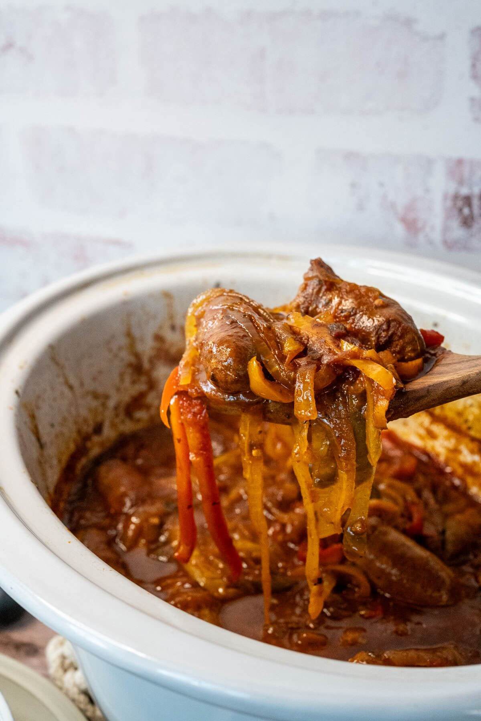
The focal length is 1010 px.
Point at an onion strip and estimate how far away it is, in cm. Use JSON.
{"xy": [257, 494], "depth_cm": 35.9}
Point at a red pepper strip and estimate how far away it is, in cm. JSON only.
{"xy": [207, 478], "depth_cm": 36.8}
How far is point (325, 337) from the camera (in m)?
0.341
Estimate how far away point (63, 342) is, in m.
0.432
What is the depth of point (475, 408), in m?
0.445
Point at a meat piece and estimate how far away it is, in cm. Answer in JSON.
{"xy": [358, 311], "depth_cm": 35.8}
